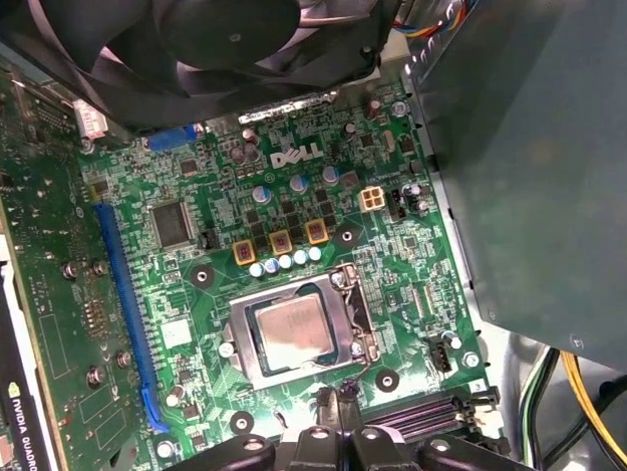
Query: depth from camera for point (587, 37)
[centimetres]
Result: That's 9.9 cm.
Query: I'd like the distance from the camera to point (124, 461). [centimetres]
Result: 15.8 cm from the camera.
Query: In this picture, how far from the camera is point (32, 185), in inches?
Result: That's 5.6 in.
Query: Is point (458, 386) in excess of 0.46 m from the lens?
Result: No.
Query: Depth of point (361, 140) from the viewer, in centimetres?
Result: Maybe 20.3 cm.
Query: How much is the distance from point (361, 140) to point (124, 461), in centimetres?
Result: About 17.8 cm, straight-line.
